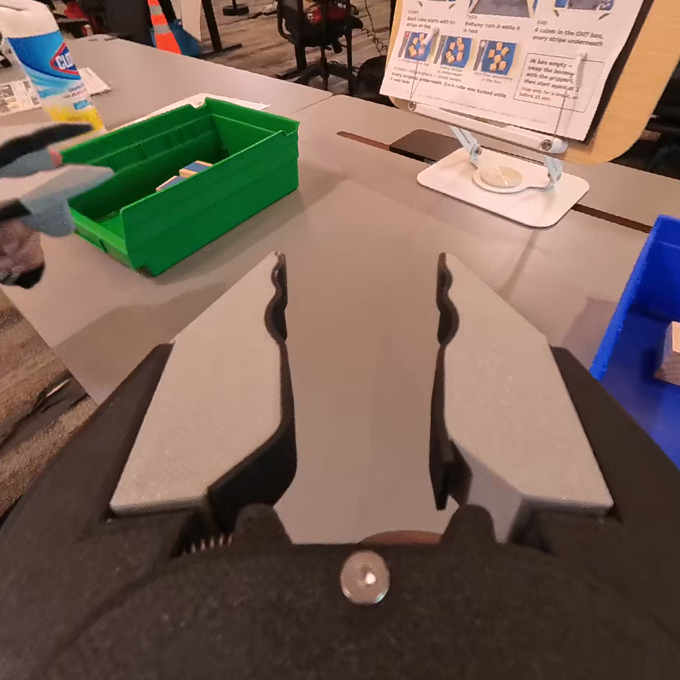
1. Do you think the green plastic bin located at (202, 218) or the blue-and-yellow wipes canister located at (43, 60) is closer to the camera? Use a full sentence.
Of the green plastic bin located at (202, 218) and the blue-and-yellow wipes canister located at (43, 60), the lower depth value goes to the green plastic bin.
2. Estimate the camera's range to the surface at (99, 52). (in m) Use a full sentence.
The estimated depth of the surface at (99, 52) from the camera is 1.290 m.
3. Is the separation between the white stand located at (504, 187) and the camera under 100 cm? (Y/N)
Y
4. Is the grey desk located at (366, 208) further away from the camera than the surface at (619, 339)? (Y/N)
Y
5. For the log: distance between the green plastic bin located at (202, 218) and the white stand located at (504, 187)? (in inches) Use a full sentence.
A straight line from the green plastic bin located at (202, 218) to the white stand located at (504, 187) would be 17.0 in long.
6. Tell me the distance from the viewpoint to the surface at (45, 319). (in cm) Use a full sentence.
The surface at (45, 319) is at a depth of 48.3 cm.
